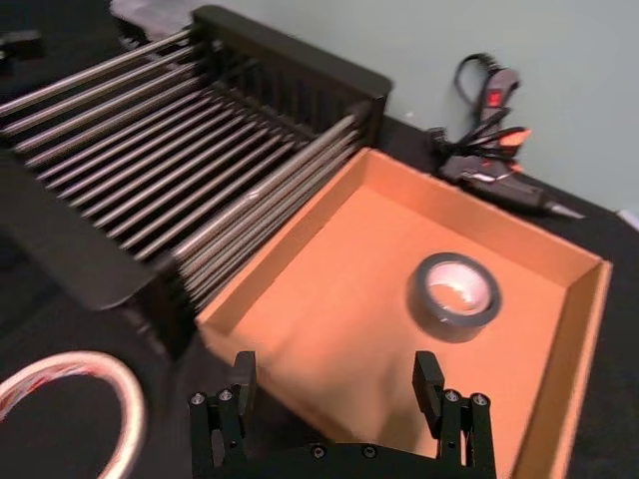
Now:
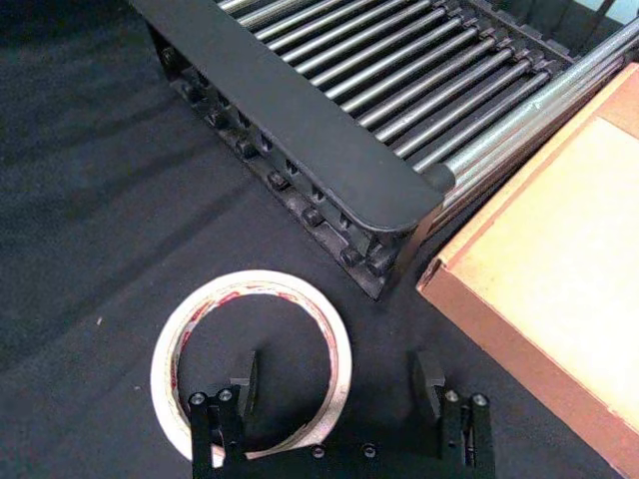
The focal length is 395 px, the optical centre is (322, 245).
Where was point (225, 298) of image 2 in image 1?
[35, 385]
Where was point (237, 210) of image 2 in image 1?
[53, 304]
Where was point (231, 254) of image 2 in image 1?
[44, 345]
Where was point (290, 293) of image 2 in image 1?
[93, 370]
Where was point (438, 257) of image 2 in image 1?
[197, 318]
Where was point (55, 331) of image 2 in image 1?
out of view
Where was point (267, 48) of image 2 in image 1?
[35, 179]
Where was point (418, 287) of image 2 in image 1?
[207, 343]
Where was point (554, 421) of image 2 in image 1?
[315, 430]
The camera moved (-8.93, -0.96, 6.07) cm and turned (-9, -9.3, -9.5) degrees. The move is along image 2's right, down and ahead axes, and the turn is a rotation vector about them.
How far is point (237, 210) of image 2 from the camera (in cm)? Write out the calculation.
Match in image 1: (53, 304)
Lens distortion: small
Without the rotation = (53, 304) rotated by (9, 9.3, 9.5) degrees = (138, 203)
Disparity in x = 138 - 237 = -99 px
Pixels from centre = 138 - 322 = -184 px
Depth = (focal length * move right - pixels from centre * move ahead) / disparity = (395 * (-8.93) - (-184) * 6.07) / (-99) = (-3527.35 - (-1116.88)) / (-99) = -2410.47 / (-99) = 24.3 cm
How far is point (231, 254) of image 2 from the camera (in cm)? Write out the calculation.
Match in image 1: (44, 345)
Lens distortion: small
Without the rotation = (44, 345) rotated by (9, 9.3, 9.5) degrees = (128, 238)
Disparity in x = 128 - 231 = -103 px
Pixels from centre = 128 - 322 = -194 px
Depth = (focal length * move right - pixels from centre * move ahead) / disparity = (395 * (-8.93) - (-194) * 6.07) / (-103) = (-3527.35 - (-1177.58)) / (-103) = -2349.77 / (-103) = 22.8 cm
